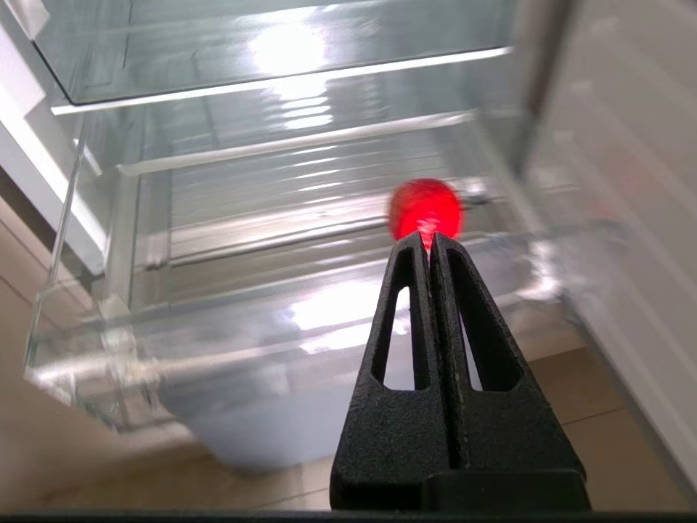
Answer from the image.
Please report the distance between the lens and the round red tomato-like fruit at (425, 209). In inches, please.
roughly 19.1 in
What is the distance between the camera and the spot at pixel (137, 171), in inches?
roughly 22.5 in
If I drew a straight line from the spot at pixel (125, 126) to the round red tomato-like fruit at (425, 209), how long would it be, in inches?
roughly 13.0 in
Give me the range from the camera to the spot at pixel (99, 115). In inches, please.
roughly 19.1 in
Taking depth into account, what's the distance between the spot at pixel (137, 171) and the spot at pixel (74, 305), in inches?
roughly 8.1 in
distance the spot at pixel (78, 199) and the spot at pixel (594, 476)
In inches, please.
roughly 51.5 in
